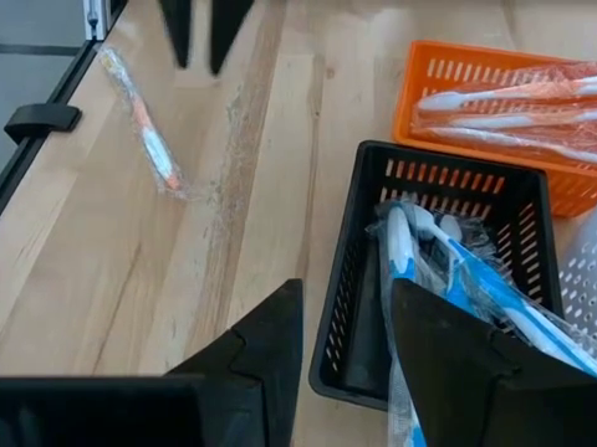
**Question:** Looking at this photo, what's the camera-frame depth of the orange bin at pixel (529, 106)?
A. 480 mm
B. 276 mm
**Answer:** B

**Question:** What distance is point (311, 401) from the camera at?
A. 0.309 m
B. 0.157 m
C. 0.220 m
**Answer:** C

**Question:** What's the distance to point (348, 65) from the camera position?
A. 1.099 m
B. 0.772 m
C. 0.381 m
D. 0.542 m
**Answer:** C

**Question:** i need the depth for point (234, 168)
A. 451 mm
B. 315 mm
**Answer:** B

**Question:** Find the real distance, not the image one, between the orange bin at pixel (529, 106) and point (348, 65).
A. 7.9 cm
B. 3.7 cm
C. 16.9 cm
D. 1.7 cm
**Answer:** C

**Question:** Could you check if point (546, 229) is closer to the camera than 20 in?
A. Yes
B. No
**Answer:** A

